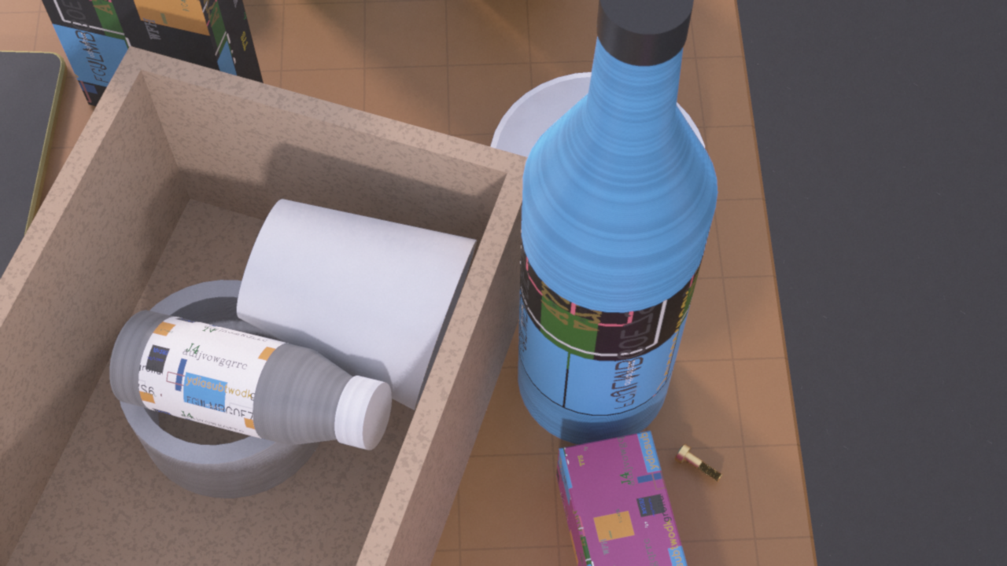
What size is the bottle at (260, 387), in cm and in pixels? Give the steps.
Real span ≈ 12.6 cm
Edge pixels: (112, 350), (388, 419)
Span in the image = √((388 − 112)² + (419 − 350)²) = 284 px
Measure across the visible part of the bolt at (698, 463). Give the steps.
Real span ≈ 2.3 cm
Edge pixels: (679, 451), (719, 478)
Span in the image = √((719 − 679)² + (478 − 451)²) = 48 px
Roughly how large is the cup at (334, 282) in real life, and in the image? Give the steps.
Real span ≈ 9.3 cm
Edge pixels: (252, 250), (448, 326)
Span in the image = √((448 − 252)² + (326 − 250)²) = 210 px
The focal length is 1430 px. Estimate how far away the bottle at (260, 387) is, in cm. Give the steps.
Distance = focal length × real span / span in the image = 1430 × 12.6 / 284 = 63.4 cm
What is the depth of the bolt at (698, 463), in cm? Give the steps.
Distance = focal length × real span / span in the image = 1430 × 2.3 / 48 = 68.5 cm
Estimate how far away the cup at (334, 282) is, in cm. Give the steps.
Distance = focal length × real span / span in the image = 1430 × 9.3 / 210 = 63.3 cm
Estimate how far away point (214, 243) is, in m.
0.753
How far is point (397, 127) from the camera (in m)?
0.647
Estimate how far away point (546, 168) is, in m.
0.537
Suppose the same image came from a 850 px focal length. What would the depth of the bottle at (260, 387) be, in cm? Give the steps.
Distance = focal length × real span / span in the image = 850 × 12.6 / 284 = 37.7 cm
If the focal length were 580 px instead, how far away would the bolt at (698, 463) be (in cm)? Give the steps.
Distance = focal length × real span / span in the image = 580 × 2.3 / 48 = 27.8 cm
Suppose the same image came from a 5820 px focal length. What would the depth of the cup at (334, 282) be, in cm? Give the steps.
Distance = focal length × real span / span in the image = 5820 × 9.3 / 210 = 257.7 cm
